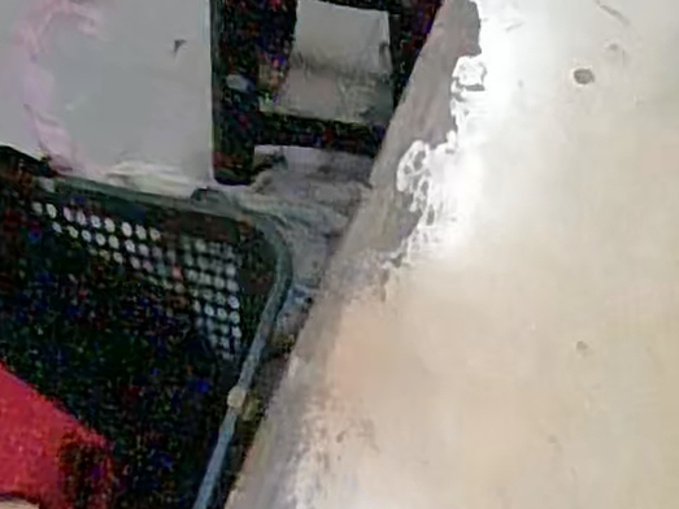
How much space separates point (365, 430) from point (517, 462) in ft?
0.210

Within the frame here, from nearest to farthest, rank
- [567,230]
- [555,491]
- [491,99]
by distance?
[555,491]
[567,230]
[491,99]

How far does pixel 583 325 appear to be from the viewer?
409mm

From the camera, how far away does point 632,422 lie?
1.261ft

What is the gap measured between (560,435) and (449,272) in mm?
91

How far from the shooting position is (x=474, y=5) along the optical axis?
0.525 m

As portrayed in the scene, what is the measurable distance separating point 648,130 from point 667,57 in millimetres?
56

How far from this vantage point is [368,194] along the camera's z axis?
453 mm

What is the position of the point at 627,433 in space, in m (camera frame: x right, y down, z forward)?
(0.123, 0.076, 0.382)

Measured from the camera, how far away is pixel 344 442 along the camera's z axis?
0.381 meters

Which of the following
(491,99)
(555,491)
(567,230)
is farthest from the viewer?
(491,99)

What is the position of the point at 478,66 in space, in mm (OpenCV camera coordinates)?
(76, -101, 499)

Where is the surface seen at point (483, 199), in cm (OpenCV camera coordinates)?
(7.1, -2.7, 44.8)

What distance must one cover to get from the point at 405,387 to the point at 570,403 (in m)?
0.071

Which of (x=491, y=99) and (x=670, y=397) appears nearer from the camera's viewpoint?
(x=670, y=397)

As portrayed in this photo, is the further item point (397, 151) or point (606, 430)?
point (397, 151)

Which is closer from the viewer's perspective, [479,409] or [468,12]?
[479,409]

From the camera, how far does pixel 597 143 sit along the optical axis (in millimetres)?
469

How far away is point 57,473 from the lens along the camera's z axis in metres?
0.366

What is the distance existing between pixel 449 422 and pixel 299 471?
0.214 feet

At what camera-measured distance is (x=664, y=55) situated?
496mm

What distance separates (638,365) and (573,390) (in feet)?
0.108

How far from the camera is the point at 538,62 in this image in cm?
50.0
